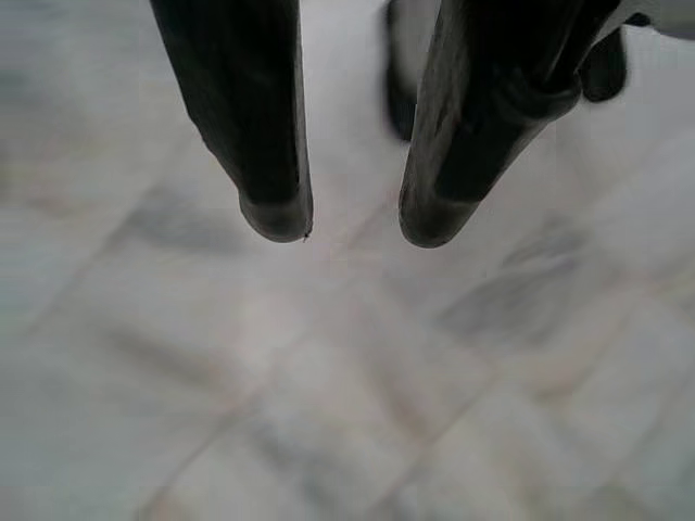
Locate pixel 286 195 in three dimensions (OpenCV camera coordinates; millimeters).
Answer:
(-11, -10, 74)

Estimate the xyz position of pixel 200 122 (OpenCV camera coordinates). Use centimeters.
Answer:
(-2.1, -1.9, 6.3)

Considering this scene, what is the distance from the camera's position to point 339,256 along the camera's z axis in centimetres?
70.1

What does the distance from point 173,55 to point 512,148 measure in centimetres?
4.9

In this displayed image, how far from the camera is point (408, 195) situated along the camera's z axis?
0.09 metres

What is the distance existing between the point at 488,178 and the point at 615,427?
994mm

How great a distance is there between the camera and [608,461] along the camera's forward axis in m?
0.85

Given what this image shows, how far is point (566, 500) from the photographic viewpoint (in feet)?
2.76

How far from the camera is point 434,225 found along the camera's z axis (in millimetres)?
89

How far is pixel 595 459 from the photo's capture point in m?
0.85

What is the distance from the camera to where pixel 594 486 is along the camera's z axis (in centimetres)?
84.9

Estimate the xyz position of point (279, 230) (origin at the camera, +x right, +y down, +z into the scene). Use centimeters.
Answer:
(-1.4, -0.4, 8.7)

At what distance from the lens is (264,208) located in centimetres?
7.6

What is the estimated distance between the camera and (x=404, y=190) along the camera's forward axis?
0.10m
